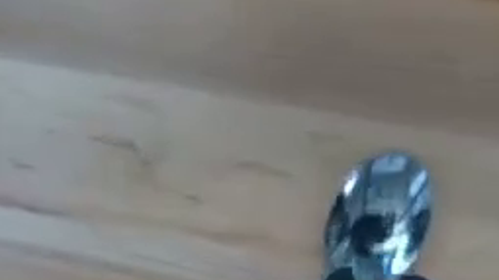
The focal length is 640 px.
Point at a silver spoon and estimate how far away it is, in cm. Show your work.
Location: (384, 204)
Opposite edges: (336, 203), (425, 238)
Apparent size = √((425 − 336)² + (238 − 203)²) = 96 px
True size ≈ 2.9 cm
Depth = focal length × true size / apparent size = 640 × 2.9 / 96 = 19.3 cm
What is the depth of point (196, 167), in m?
0.197
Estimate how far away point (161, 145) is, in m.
0.198
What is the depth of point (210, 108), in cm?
19.9
